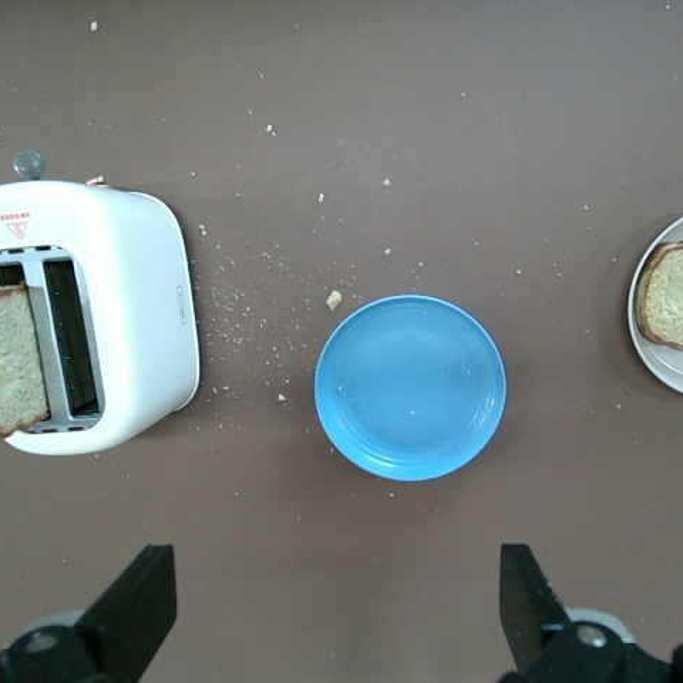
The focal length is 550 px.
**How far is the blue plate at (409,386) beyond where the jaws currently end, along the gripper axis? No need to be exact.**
The blue plate at (409,386) is 43 centimetres ahead.

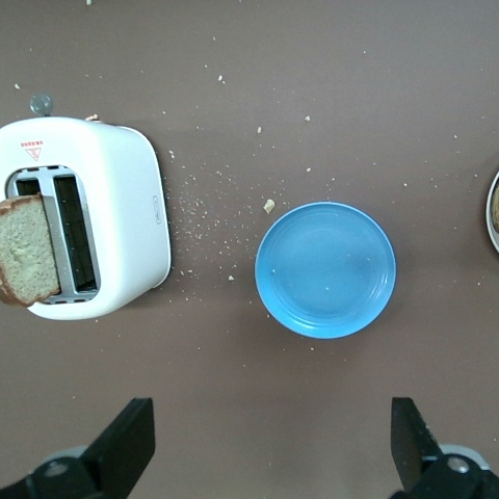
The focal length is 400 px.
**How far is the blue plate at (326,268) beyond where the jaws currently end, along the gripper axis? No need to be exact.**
The blue plate at (326,268) is 42 centimetres ahead.

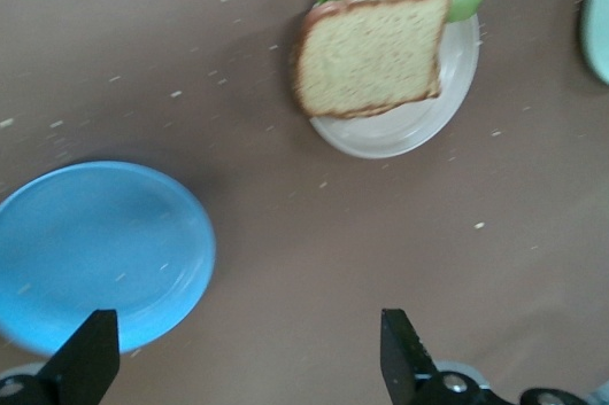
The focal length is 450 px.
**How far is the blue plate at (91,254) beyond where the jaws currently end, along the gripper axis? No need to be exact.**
The blue plate at (91,254) is 24 centimetres ahead.

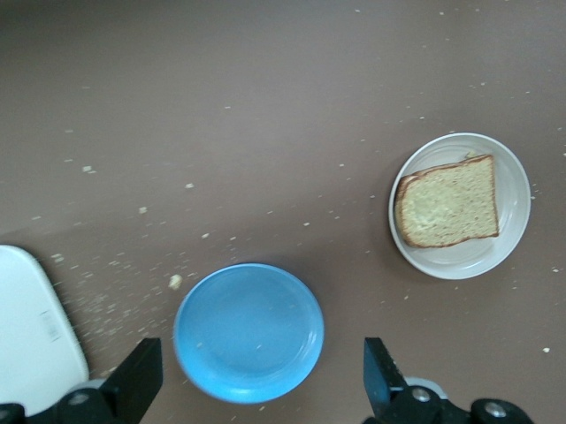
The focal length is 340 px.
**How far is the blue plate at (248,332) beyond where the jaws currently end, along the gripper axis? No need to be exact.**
The blue plate at (248,332) is 30 centimetres ahead.

